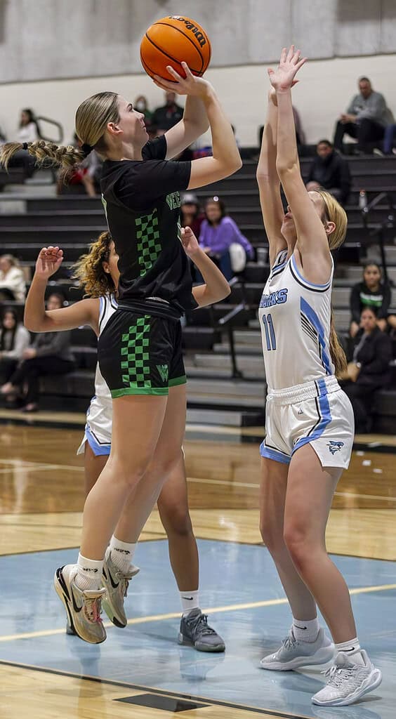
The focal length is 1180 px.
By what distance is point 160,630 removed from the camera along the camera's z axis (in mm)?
4629

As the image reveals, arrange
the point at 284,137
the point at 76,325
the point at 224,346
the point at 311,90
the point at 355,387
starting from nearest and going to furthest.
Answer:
1. the point at 284,137
2. the point at 76,325
3. the point at 355,387
4. the point at 224,346
5. the point at 311,90

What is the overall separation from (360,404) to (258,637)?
7272 millimetres

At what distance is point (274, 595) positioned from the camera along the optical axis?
17.1ft

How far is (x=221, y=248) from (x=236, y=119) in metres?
5.98

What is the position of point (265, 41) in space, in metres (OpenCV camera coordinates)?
(1.05, -4.98, 18.39)

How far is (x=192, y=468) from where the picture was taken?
9.27 meters

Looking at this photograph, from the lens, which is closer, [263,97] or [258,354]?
[258,354]

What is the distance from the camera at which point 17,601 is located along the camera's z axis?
5.03m

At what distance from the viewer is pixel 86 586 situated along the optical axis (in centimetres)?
386

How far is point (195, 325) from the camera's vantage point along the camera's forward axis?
14.5 metres

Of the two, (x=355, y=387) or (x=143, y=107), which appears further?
(x=143, y=107)

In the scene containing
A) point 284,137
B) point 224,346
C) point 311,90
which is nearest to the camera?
point 284,137

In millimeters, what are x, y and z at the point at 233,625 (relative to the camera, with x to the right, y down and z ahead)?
(142, 1065, 4695)

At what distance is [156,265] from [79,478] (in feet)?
16.7

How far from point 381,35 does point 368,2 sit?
519mm

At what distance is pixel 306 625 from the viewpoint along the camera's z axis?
4137mm

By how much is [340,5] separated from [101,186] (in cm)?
1447

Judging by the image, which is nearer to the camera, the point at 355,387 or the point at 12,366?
the point at 355,387

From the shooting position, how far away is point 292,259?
13.1ft

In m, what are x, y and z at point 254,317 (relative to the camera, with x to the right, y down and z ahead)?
(0.67, -0.50, 13.90)

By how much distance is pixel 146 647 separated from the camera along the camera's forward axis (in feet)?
14.3

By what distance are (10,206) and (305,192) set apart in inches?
604
